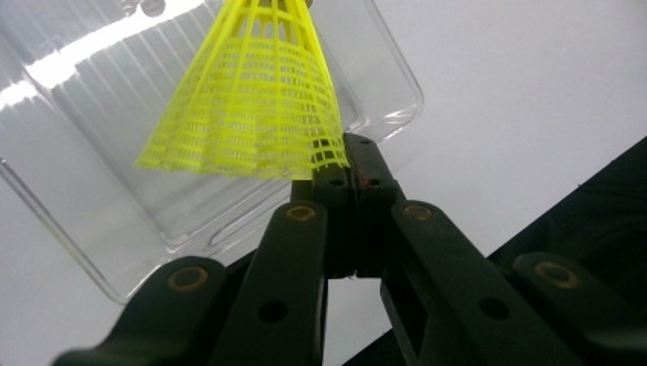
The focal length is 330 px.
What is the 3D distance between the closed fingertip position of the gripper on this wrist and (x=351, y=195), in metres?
0.020

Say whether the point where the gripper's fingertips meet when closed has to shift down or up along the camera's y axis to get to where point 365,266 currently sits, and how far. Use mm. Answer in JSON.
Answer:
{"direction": "down", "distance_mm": 28}

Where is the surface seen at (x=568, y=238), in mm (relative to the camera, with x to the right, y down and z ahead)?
(238, 54, 320)

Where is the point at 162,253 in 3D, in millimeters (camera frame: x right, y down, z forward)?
(-101, 44, 206)

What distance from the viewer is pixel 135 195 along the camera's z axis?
199 mm

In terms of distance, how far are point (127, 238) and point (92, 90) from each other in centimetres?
8.8

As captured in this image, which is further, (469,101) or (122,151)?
(469,101)

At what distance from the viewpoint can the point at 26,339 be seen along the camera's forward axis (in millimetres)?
195

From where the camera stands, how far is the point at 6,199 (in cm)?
18.4

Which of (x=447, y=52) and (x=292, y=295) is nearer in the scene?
(x=292, y=295)

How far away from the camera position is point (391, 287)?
8.4cm

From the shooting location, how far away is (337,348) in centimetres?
24.1

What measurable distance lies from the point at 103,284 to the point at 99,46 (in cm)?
14.0

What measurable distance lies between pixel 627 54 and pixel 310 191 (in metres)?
0.322

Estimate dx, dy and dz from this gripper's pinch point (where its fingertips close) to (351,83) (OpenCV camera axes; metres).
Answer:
(0.014, -0.062, 0.112)

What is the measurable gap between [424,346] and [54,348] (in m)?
0.238

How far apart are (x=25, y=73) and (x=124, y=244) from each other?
0.353 ft

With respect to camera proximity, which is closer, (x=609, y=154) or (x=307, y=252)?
(x=307, y=252)

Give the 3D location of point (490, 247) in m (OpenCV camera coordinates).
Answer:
(0.132, 0.051, 0.261)

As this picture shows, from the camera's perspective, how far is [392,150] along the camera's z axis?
232 mm

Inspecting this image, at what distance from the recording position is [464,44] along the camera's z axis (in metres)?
0.234

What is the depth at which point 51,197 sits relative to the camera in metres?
0.189

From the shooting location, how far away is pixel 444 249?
6.7 centimetres

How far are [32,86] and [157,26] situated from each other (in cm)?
7.5

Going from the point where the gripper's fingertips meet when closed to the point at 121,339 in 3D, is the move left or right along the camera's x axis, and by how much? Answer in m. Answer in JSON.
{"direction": "left", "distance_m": 0.035}

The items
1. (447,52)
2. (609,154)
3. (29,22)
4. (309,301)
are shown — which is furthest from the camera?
(609,154)

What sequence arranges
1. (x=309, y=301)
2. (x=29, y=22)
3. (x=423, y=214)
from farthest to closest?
(x=29, y=22) > (x=423, y=214) > (x=309, y=301)
